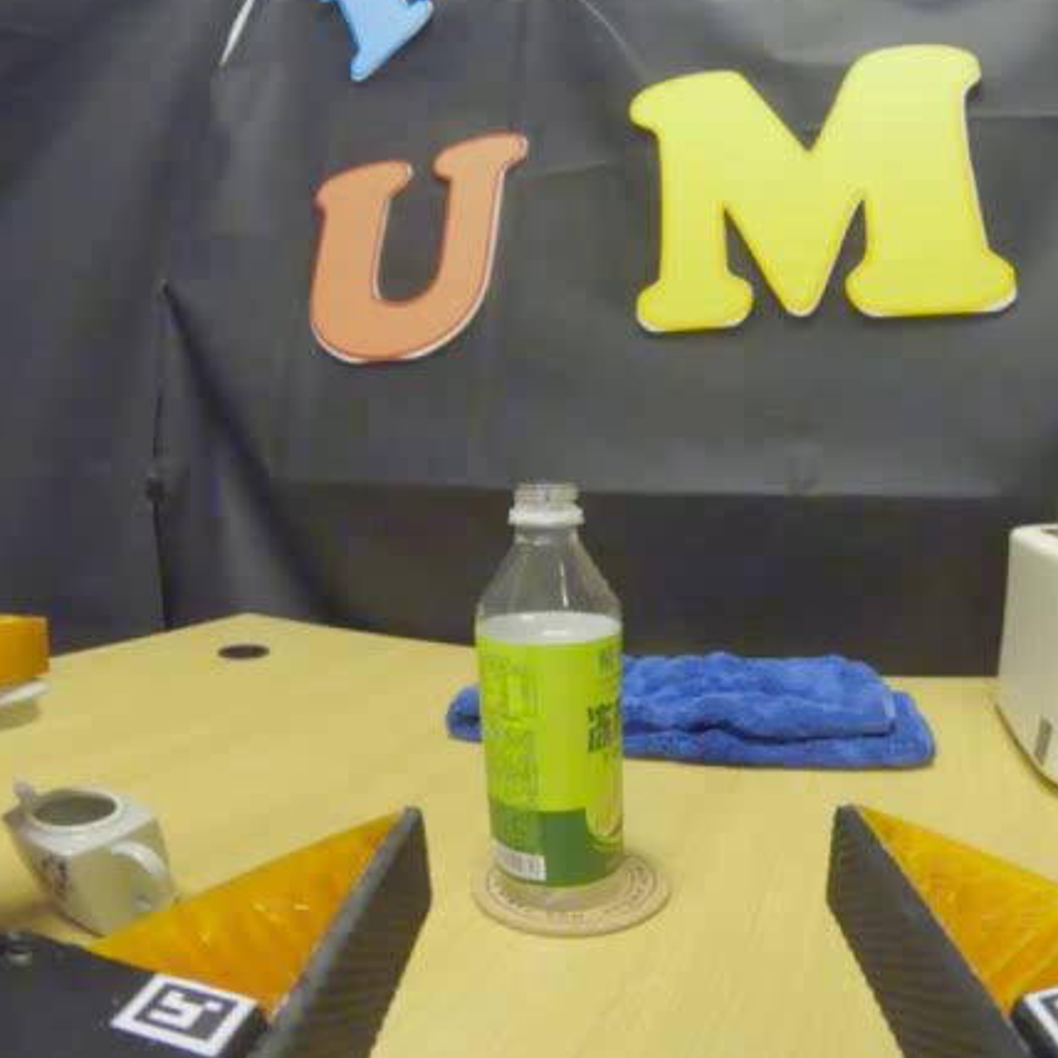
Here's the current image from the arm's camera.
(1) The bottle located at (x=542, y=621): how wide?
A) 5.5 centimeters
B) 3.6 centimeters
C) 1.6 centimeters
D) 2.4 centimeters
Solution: A
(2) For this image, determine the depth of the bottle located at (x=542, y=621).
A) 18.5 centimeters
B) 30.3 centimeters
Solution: B
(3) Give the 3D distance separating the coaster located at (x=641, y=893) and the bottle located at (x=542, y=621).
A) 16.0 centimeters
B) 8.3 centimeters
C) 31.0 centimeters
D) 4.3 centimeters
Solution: A
